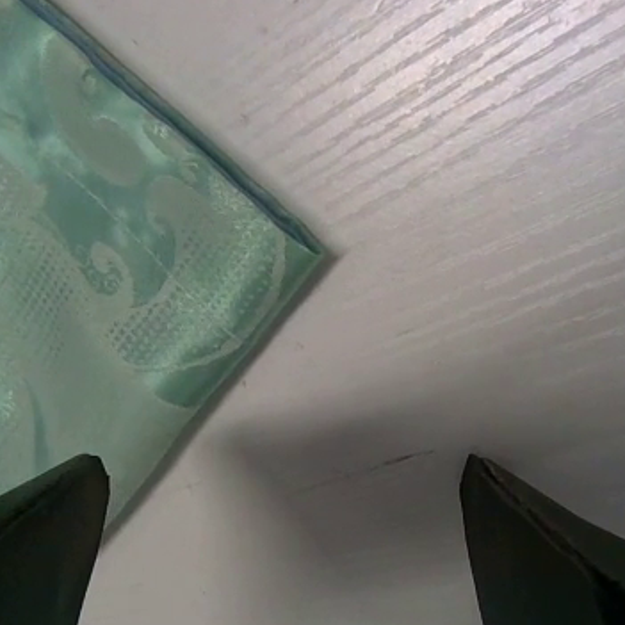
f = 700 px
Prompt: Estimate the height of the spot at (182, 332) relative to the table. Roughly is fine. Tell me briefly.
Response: Its height is 0 cm.

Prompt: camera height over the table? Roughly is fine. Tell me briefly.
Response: The camera is at 13 cm.

